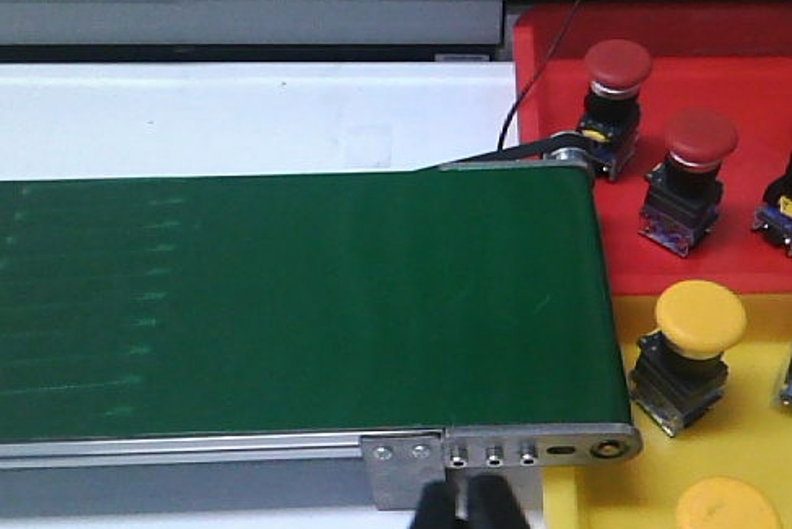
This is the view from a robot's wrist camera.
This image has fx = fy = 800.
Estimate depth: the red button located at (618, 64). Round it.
0.44m
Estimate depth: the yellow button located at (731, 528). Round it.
0.29m
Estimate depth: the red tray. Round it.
0.57m
